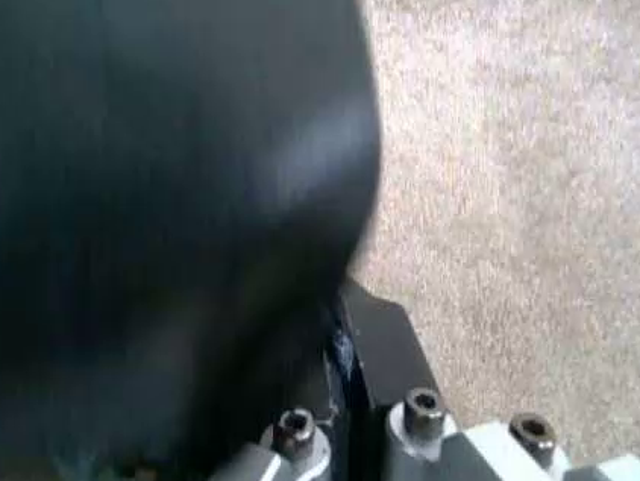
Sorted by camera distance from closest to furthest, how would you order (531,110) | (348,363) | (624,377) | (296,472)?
1. (296,472)
2. (348,363)
3. (624,377)
4. (531,110)

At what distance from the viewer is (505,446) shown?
7.7cm

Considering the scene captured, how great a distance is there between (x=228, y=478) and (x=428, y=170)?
0.376 metres

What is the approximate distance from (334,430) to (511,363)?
294mm

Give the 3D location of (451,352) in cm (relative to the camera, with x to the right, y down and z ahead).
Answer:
(9.2, 6.0, 35.7)

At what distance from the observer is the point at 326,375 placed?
0.338ft

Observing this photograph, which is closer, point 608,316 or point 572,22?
point 608,316

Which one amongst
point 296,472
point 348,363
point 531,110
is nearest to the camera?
point 296,472

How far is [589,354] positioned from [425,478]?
0.320m

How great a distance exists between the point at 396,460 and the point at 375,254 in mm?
305

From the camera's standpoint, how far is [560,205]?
41.2 cm

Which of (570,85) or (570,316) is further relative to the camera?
(570,85)

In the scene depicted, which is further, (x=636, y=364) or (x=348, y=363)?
(x=636, y=364)

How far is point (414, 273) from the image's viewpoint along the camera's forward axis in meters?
0.385

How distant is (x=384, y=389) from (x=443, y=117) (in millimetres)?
381

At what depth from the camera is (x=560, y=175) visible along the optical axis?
0.425m

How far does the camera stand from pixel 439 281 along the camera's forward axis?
1.256ft

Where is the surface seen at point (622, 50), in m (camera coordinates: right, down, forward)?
(0.271, -0.127, 0.485)

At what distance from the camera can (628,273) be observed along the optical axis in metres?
0.386

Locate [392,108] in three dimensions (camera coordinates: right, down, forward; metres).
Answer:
(0.063, -0.087, 0.455)

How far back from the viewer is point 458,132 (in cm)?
44.4

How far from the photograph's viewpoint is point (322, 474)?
3.33 inches

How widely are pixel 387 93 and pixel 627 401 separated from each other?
0.259m
